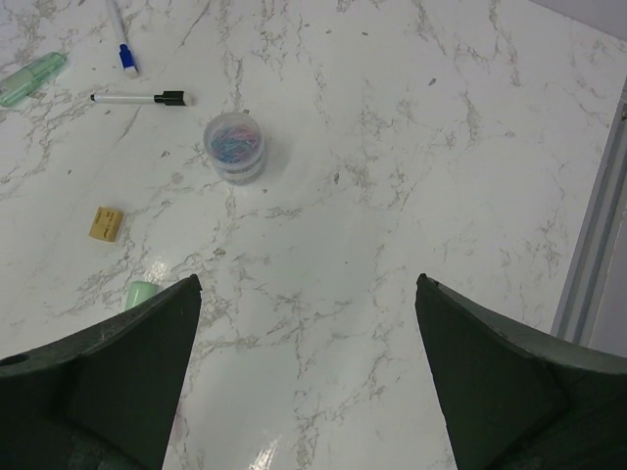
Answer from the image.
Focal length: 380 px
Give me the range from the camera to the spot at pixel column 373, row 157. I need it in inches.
17.2 inches
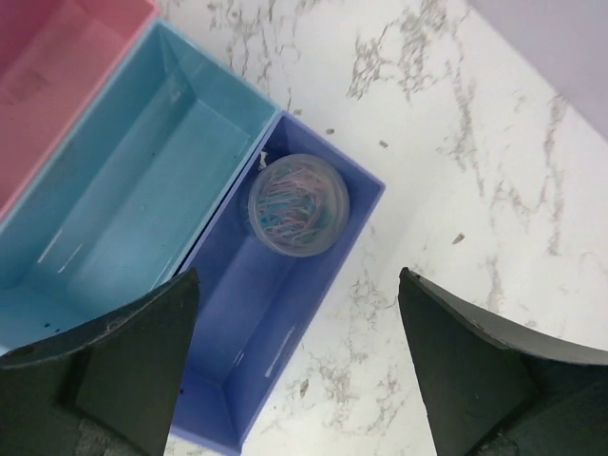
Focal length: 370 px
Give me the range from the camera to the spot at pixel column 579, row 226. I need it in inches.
13.9 inches
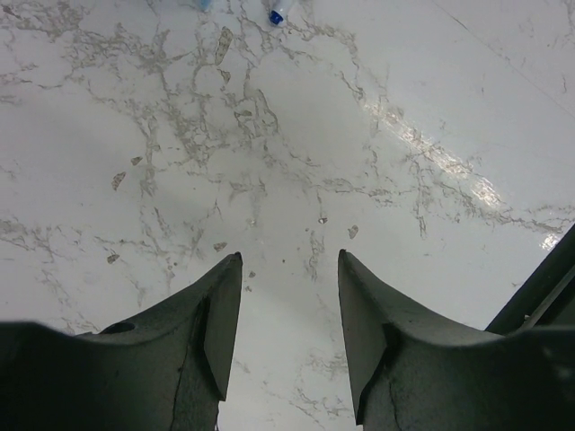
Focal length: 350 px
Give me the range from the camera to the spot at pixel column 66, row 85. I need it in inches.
10.1 inches
